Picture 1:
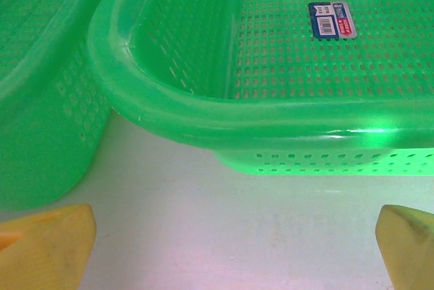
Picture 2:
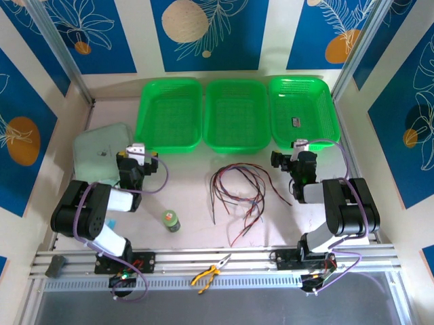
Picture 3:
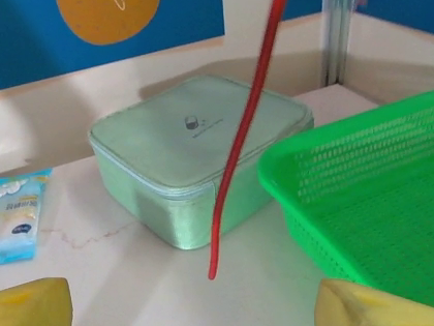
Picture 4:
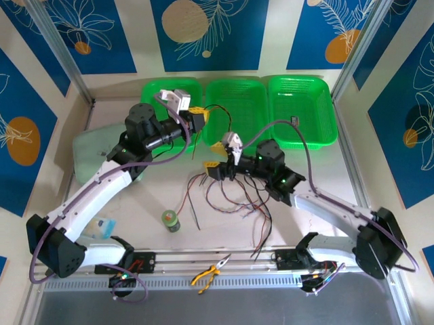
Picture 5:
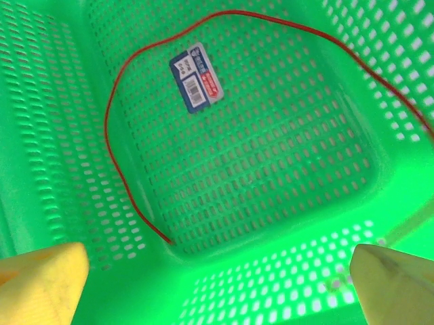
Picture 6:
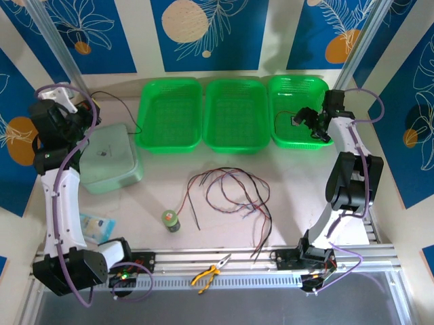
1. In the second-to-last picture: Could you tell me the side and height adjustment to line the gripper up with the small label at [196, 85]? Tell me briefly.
0.8 in to the left and 1.2 in up.
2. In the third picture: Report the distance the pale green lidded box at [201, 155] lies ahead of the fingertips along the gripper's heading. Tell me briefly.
14.3 in ahead.
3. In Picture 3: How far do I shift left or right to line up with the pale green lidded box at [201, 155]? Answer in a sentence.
That's 0.4 in to the right.
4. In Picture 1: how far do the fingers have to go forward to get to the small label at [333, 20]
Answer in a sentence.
That'd be 7.6 in.
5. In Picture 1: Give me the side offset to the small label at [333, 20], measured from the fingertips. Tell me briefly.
Close to 3.4 in to the right.
